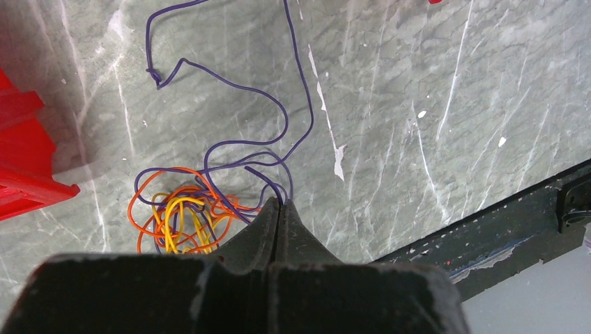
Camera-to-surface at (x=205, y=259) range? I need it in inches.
1.4 inches
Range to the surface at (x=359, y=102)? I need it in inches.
9.5 inches
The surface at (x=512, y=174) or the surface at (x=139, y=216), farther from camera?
the surface at (x=512, y=174)
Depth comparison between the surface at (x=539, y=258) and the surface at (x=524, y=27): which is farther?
the surface at (x=539, y=258)
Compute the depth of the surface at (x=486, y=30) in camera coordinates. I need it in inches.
9.8 inches
